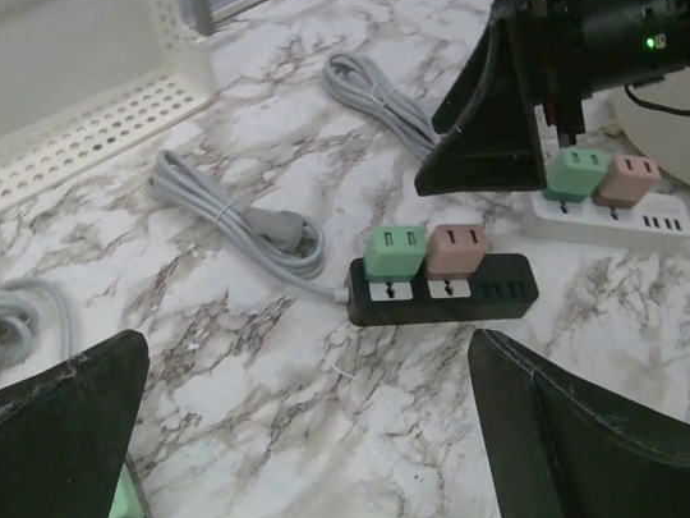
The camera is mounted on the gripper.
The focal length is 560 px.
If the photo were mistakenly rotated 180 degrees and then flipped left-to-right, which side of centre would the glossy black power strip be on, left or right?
Right.
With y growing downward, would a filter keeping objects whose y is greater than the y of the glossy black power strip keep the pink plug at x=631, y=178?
No.
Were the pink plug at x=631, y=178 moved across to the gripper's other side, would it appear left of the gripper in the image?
Yes.
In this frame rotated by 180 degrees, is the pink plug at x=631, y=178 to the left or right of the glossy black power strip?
Left.
